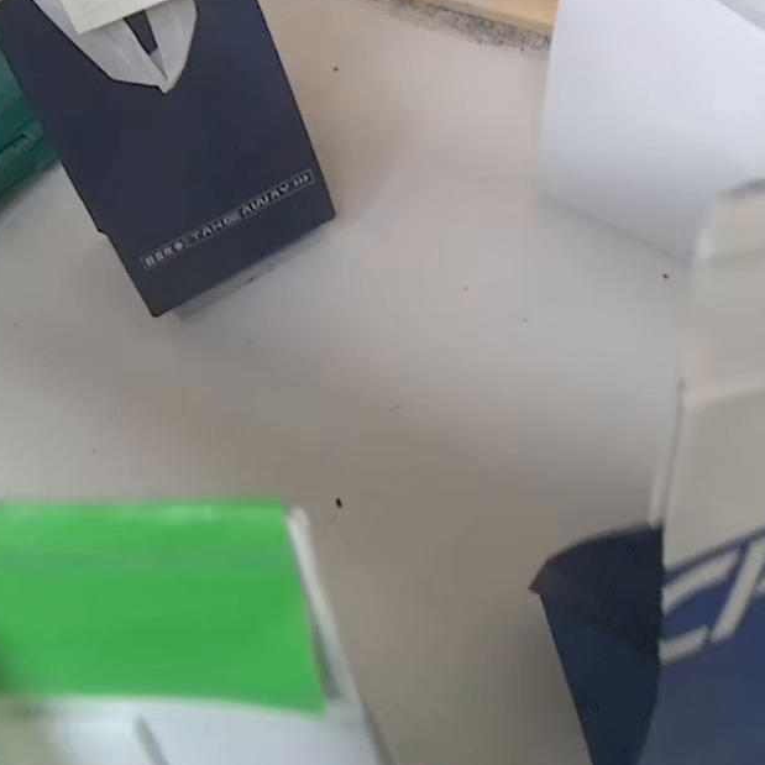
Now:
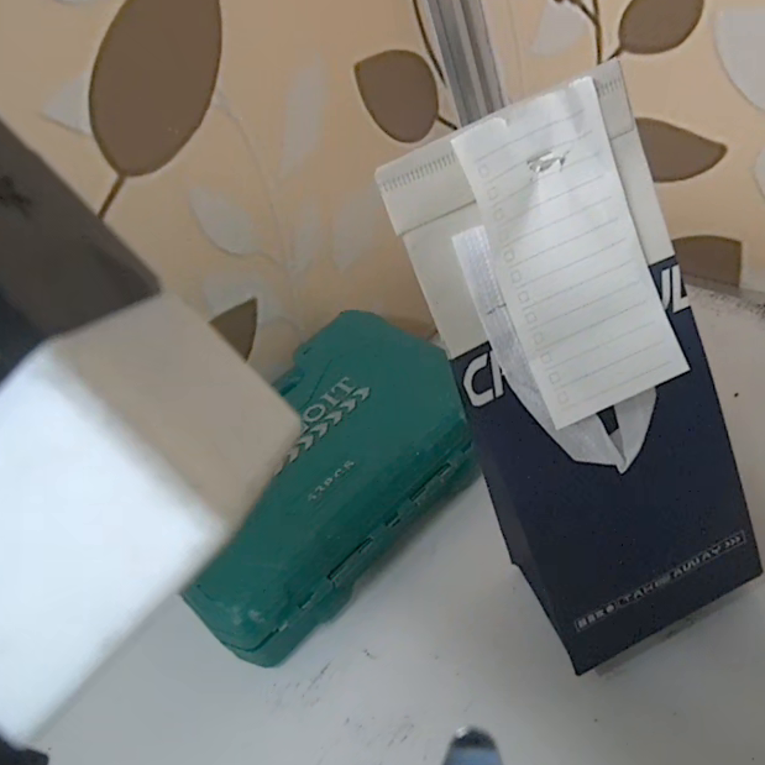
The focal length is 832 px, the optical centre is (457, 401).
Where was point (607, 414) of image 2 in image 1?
[138, 25]
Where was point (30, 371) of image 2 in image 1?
out of view
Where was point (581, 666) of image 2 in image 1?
[157, 309]
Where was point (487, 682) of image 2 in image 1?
[70, 343]
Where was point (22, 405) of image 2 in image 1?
out of view
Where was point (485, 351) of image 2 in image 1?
out of view
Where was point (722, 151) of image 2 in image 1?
out of view
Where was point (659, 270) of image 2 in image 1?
out of view
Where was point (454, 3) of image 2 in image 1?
out of view
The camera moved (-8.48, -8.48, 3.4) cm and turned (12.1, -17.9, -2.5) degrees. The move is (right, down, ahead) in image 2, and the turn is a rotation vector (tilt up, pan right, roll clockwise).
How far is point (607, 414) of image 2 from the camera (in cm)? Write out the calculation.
Match in image 1: (138, 25)
Lens distortion: small, but non-square pixels can throw off triangulation
Estimated depth ≈ 41.6 cm
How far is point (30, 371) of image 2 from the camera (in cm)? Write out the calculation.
Match in image 1: out of view, so can't triangulate
Estimated depth ≈ 6.4 cm
